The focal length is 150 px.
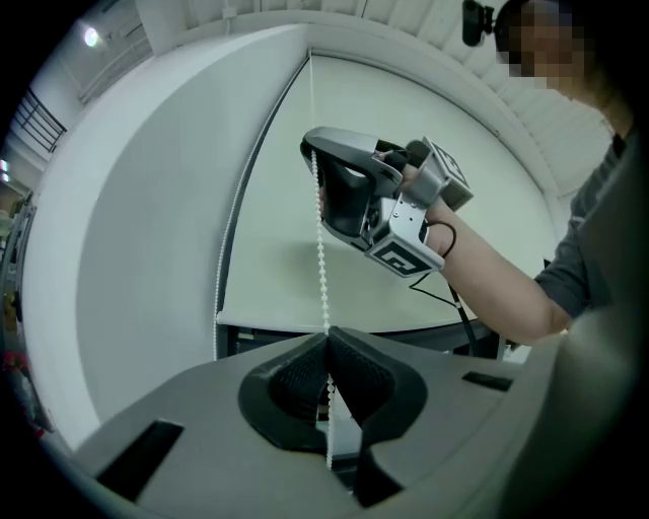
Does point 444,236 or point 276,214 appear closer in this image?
point 444,236

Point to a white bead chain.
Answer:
[322,275]

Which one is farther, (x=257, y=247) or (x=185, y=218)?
(x=257, y=247)

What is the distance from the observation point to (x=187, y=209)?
0.16 metres

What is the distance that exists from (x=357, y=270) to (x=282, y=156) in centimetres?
28.2

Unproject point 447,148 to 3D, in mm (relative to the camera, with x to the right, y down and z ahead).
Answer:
(440, -392, 394)

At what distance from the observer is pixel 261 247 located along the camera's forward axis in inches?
9.56

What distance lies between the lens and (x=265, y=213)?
0.26 meters

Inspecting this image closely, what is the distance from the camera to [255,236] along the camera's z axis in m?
0.25

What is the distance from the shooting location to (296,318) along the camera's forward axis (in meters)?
0.22

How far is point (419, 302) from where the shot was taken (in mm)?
247

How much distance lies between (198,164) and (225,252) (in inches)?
6.05

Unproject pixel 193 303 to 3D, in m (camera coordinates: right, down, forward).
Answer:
(-0.203, 0.072, 0.187)

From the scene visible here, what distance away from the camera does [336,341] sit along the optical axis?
0.296 ft

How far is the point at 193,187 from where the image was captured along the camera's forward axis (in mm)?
165

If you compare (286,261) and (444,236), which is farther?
(286,261)

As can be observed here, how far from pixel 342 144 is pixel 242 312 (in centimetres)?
25.8

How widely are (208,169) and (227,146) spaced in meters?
0.07
